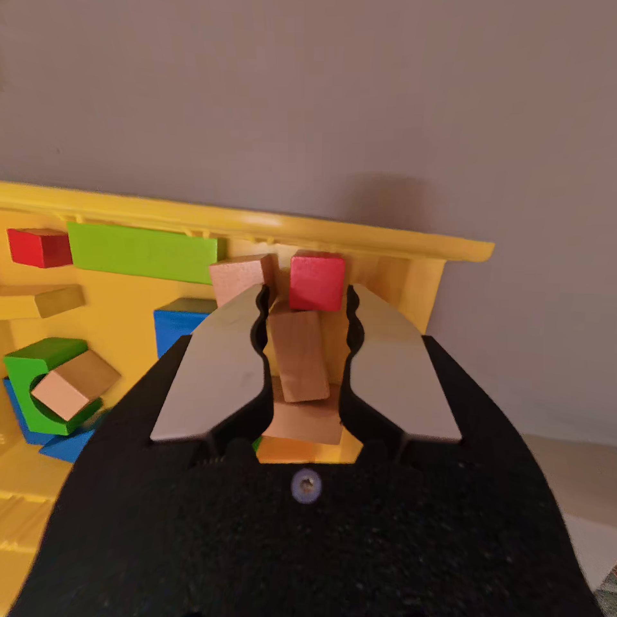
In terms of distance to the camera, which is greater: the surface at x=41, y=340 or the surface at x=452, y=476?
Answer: the surface at x=41, y=340
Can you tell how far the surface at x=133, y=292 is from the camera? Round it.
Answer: 7 inches
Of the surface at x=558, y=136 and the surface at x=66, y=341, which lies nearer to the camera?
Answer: the surface at x=558, y=136
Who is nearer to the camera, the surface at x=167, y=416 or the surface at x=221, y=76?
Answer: the surface at x=167, y=416
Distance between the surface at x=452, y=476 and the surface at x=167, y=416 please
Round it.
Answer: 3 inches
